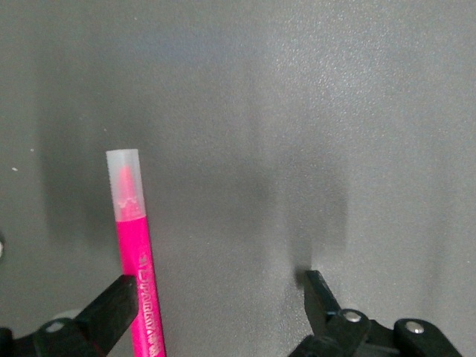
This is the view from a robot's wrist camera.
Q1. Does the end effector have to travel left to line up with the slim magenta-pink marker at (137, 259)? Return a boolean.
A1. true

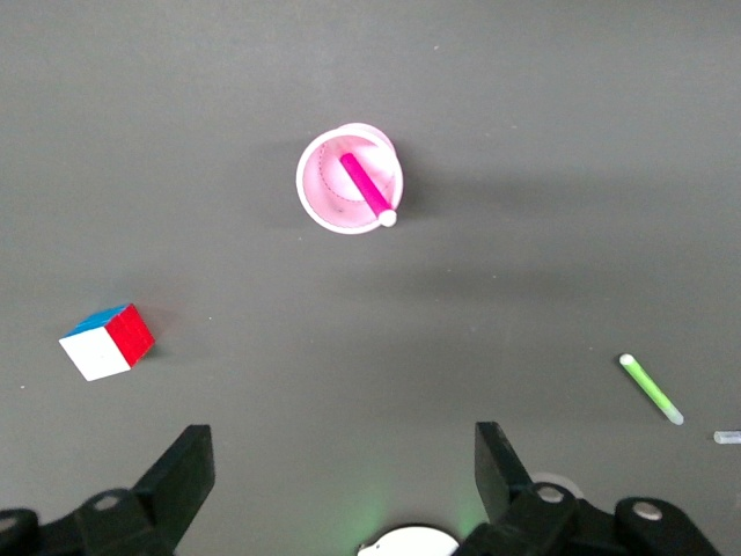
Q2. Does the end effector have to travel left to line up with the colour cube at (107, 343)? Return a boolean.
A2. true

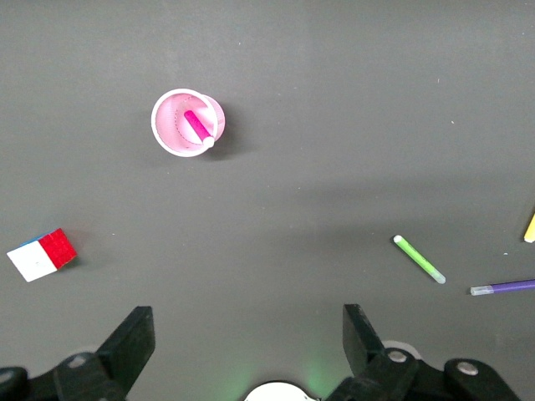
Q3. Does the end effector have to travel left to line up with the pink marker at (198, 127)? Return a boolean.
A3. true

